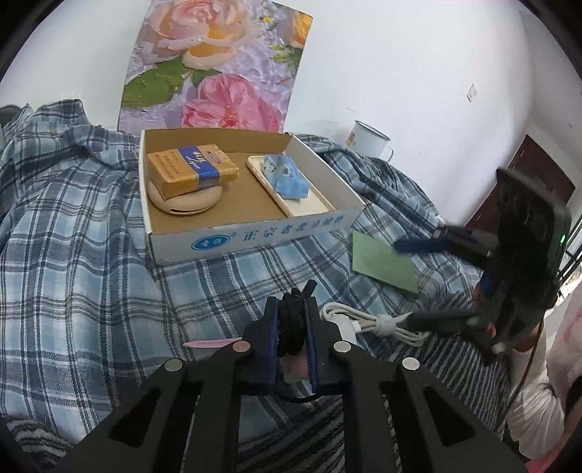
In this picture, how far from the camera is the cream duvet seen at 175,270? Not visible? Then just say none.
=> none
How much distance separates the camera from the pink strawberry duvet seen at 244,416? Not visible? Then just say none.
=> none
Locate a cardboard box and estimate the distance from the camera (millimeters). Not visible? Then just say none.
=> 255,233, 183 mm
